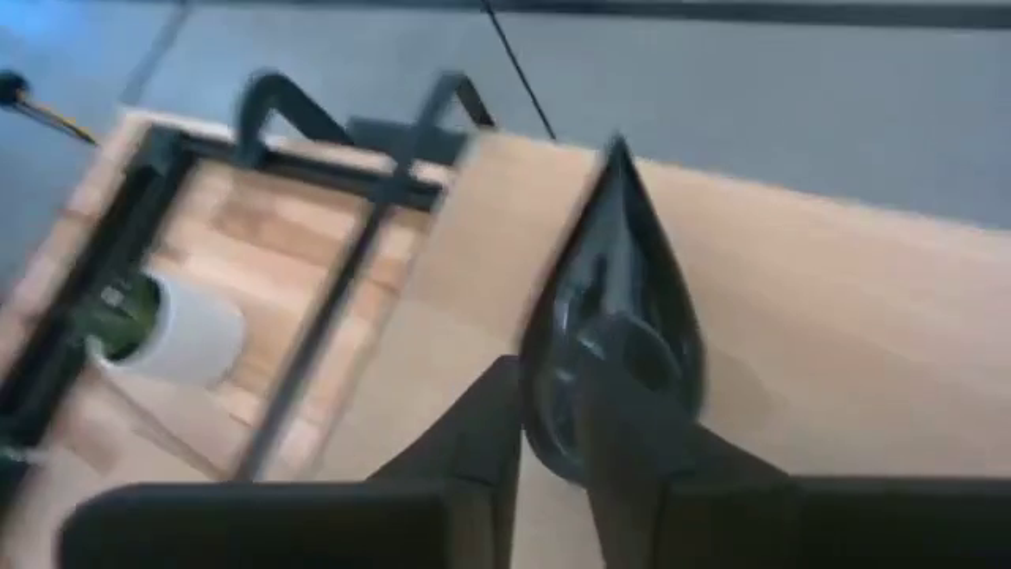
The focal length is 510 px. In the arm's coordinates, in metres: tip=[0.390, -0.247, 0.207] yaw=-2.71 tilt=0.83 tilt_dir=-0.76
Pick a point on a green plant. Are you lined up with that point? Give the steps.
Green plant: pixel (117, 316)
Where the gripper would land if it went straight down: (609, 419)
Error right in the picture ≈ -0.354 m
Error up in the picture ≈ 0.095 m
Picture right, in the arm's axes = (cos(yaw), sin(yaw)) = (cos(-2.71), sin(-2.71)) = (-0.908, -0.418)
Picture up, in the arm's axes = (-sin(yaw), cos(yaw)) = (0.418, -0.908)
Move = error right × picture right + error up × picture up = -0.354 × (-0.908, -0.418) + 0.095 × (0.418, -0.908) = (0.361, 0.062) m
Goal = tip + move = (0.390, -0.247) + (0.361, 0.062) = (0.751, -0.185) m
Length of the move = √(0.361² + 0.062²) = 0.366 m
Lined up (within 0.02 m)? 0.366 ≥ 0.02, so no
